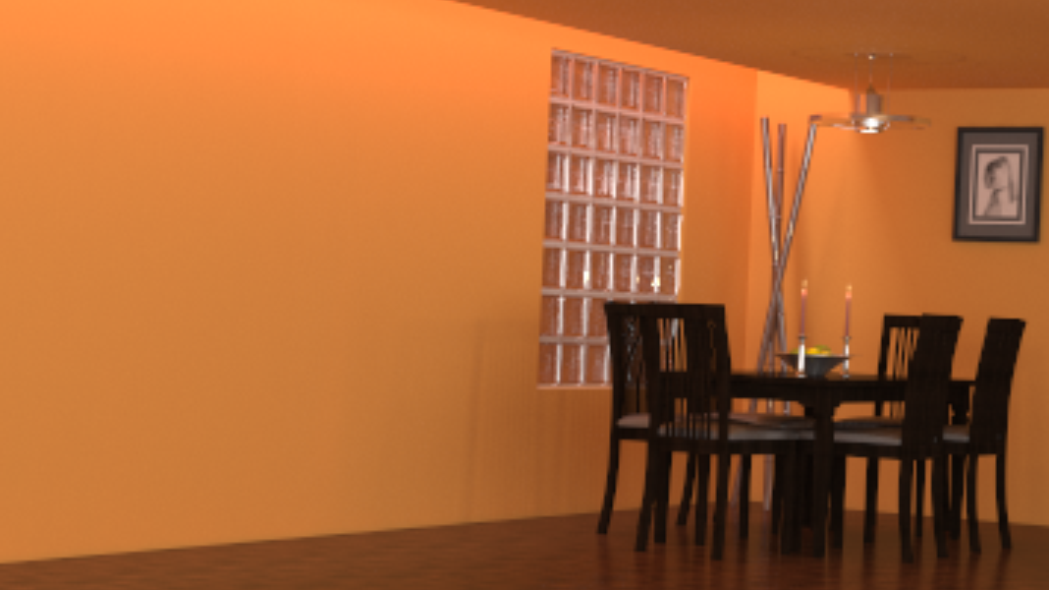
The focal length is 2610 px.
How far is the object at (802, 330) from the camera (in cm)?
873.2
